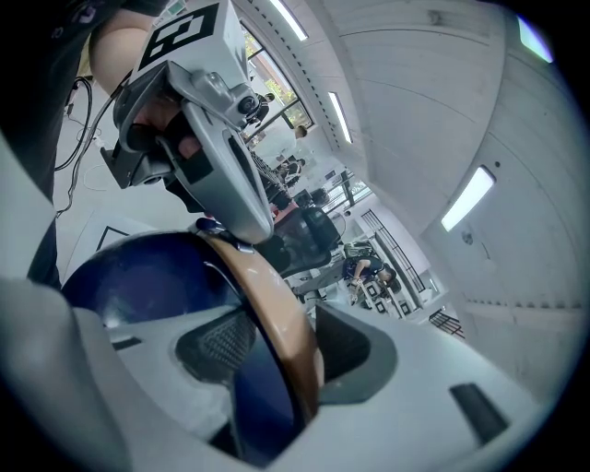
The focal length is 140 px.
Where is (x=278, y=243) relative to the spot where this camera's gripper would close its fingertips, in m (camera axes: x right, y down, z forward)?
(-0.064, 0.020, 1.065)

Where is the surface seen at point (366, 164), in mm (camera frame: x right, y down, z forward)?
(1894, -1692, 2868)

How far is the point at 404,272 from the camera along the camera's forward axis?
2.213 meters

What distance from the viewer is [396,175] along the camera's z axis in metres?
2.278

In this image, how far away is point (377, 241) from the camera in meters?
2.913

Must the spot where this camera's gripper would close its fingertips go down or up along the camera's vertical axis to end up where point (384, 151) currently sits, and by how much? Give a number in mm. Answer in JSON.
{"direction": "up", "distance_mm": 1683}

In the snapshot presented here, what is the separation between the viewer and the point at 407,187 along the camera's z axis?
2.187 m

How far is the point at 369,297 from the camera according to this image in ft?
7.965

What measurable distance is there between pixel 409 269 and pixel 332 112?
7.977m

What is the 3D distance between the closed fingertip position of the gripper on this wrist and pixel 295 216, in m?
1.072

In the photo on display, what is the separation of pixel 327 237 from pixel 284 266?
41.0 cm

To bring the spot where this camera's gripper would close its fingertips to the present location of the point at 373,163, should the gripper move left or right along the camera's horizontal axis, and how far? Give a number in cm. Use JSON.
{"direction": "right", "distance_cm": 208.1}

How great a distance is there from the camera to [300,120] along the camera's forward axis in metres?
3.476

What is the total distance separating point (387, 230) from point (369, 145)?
5.954m

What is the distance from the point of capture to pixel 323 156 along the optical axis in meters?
4.404

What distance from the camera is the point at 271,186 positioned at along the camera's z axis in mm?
1475

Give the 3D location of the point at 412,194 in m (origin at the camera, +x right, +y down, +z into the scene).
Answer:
(2.463, -0.792, 2.145)

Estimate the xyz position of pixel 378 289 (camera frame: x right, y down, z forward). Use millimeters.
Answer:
(1814, 1092, 2385)

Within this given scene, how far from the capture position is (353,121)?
2202 millimetres

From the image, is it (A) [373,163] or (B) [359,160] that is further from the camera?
(B) [359,160]

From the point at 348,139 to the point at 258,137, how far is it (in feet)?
8.471

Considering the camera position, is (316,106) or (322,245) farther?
(316,106)

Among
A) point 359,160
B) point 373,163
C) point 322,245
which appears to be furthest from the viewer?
point 359,160

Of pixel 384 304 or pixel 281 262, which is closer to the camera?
pixel 281 262

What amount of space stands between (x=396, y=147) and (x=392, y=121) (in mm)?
493

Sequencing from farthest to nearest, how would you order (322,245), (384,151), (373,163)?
(373,163)
(384,151)
(322,245)

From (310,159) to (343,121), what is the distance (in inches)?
87.42
